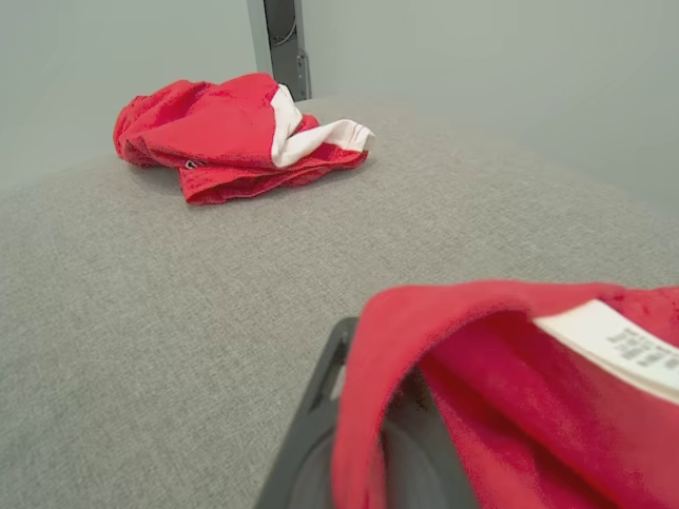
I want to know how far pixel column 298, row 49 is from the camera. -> About 117.7 centimeters.
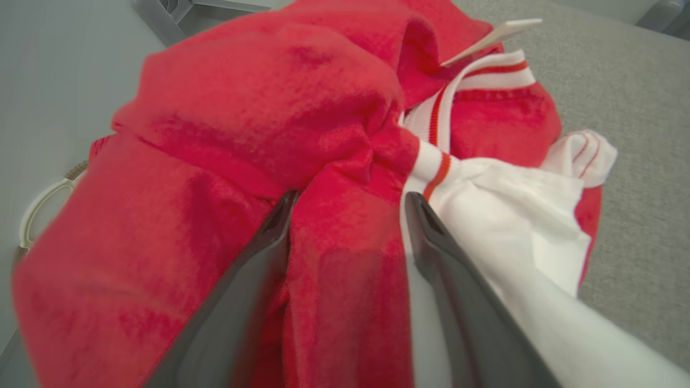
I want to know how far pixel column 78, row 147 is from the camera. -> About 41.1 centimeters.
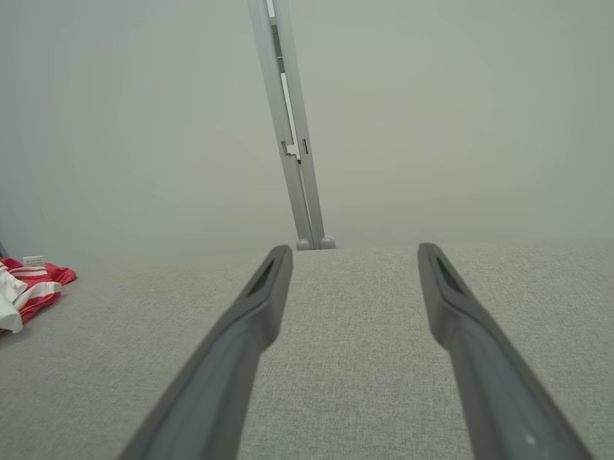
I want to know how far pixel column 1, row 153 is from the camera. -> About 94.2 centimeters.
